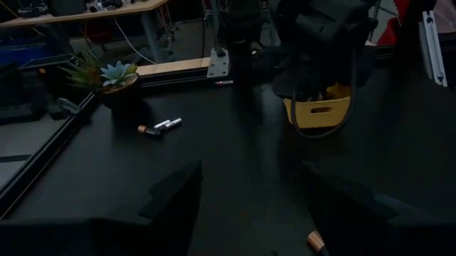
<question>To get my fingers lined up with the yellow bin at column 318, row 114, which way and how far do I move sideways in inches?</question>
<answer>right 5.0</answer>
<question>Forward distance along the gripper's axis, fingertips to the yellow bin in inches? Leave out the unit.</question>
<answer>9.7</answer>
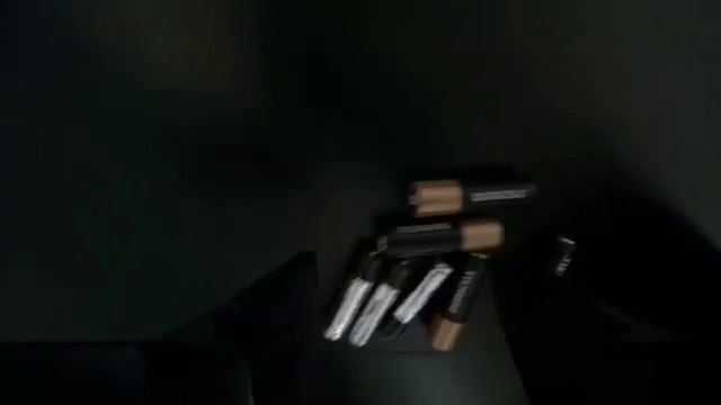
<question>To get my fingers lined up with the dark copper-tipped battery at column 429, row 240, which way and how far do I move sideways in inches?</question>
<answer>right 0.6</answer>
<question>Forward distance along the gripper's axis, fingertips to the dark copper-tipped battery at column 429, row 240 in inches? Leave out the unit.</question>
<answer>1.4</answer>
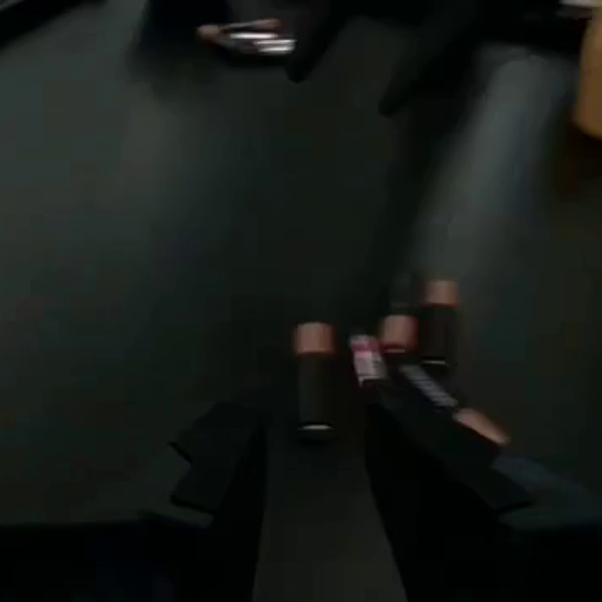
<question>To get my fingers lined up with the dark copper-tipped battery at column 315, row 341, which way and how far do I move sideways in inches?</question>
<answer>right 0.5</answer>
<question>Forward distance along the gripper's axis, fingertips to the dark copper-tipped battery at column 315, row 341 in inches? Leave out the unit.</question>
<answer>4.4</answer>
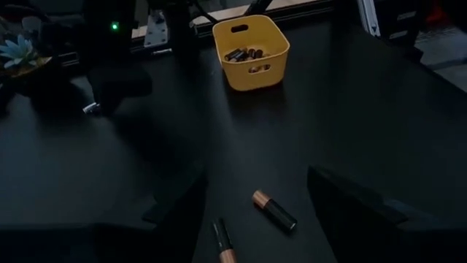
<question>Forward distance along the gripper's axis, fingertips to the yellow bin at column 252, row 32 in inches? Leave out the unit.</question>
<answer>15.1</answer>
